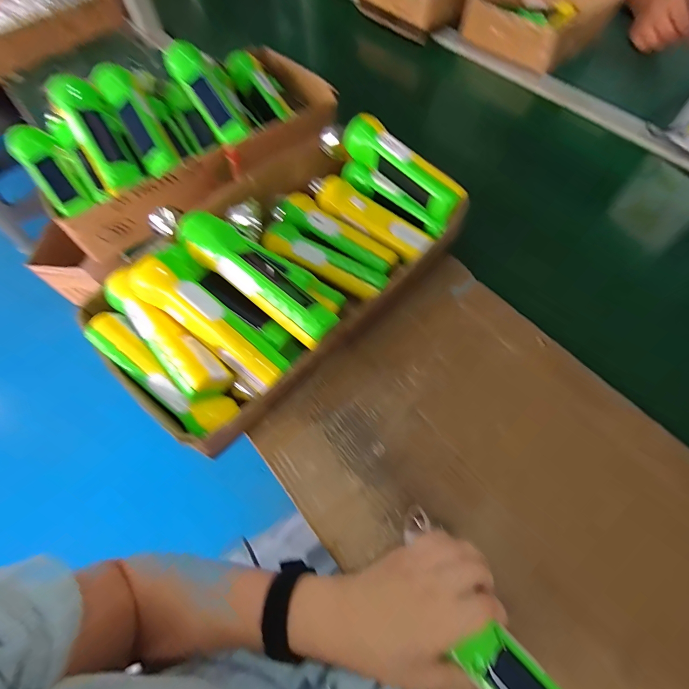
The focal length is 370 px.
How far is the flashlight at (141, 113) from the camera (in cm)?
49.0
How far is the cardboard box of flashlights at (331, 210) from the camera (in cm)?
42.8
